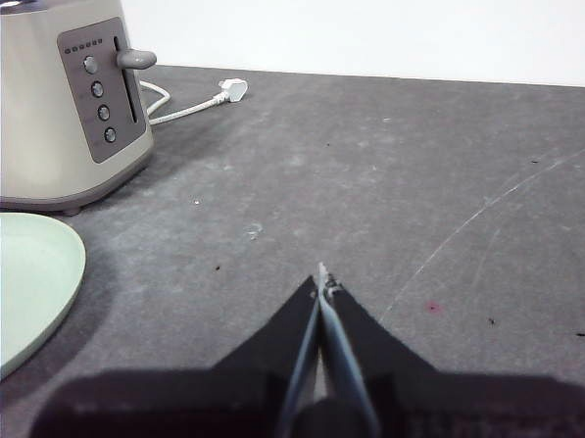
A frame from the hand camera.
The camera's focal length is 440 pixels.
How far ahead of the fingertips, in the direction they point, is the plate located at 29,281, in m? Around 0.15 metres to go.
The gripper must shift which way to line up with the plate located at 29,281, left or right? Left!
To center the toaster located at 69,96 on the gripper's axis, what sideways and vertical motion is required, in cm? You'd move 20 centimetres to the left and 2 centimetres up.
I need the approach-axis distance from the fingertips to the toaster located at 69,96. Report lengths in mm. Something like 244 millimetres.
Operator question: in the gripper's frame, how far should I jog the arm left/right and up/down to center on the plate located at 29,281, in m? To center the plate located at 29,281 on the tool axis, the gripper moves 0.20 metres to the left and 0.09 metres down.
